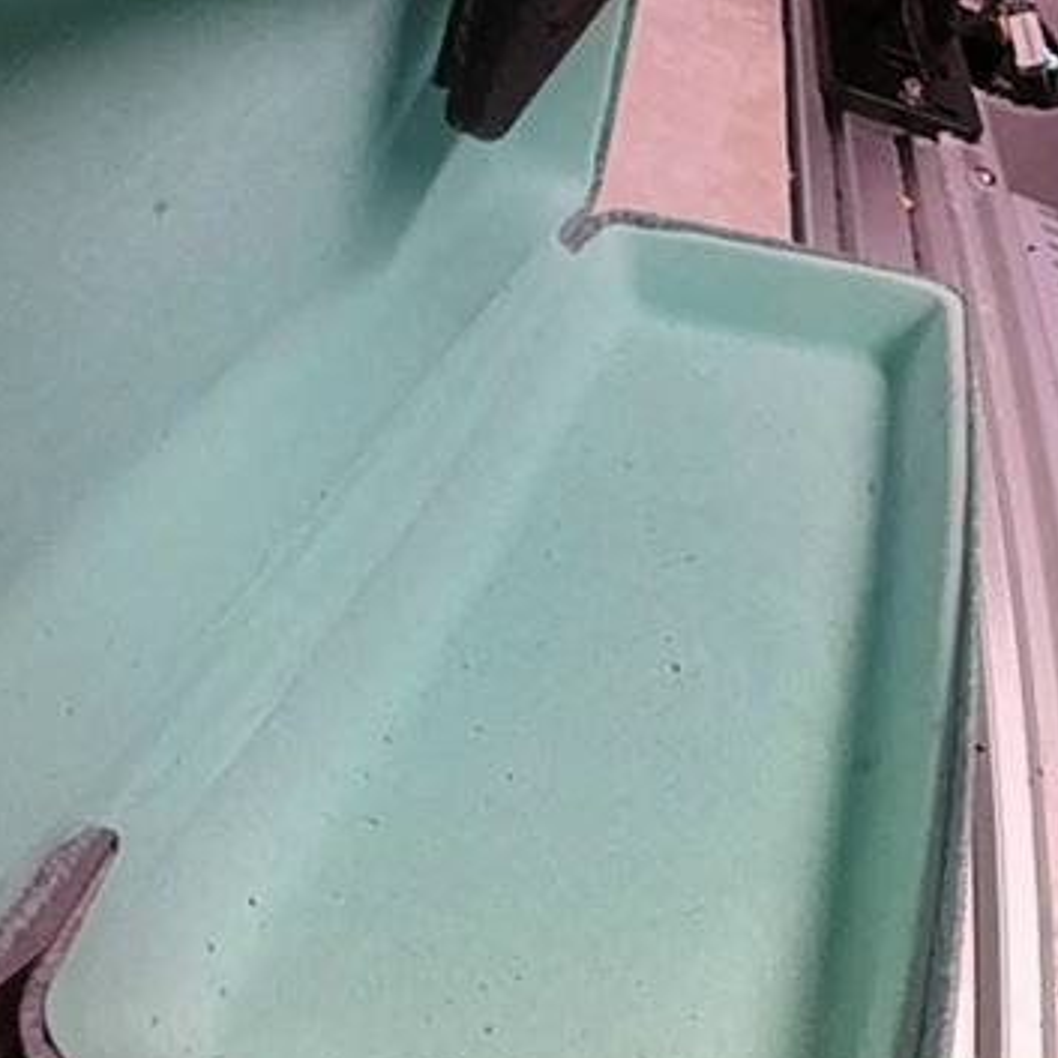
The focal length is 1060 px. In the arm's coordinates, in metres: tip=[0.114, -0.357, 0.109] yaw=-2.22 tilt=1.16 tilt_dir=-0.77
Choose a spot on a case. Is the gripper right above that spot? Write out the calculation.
Case: pixel (292, 576)
Going straight down, the gripper lands at: (485, 1052)
Offset right in the image ~ -0.036 m
Offset up in the image ~ 0.038 m
Image right, in the arm's axes = (cos(yaw), sin(yaw)) = (cos(-2.22), sin(-2.22)) = (-0.605, -0.797)
Image up, in the arm's axes = (-sin(yaw), cos(yaw)) = (0.797, -0.605)
Move = offset right * image right + offset up * image up = -0.036 * (-0.605, -0.797) + 0.038 * (0.797, -0.605) = (0.052, 0.006) m
Goal = tip + move = (0.114, -0.357) + (0.052, 0.006) = (0.166, -0.351) m
Length of the move = sqrt(0.052**2 + 0.006**2) = 0.052 m
Lined up (within 0.02 m)? 0.052 >= 0.02, so no
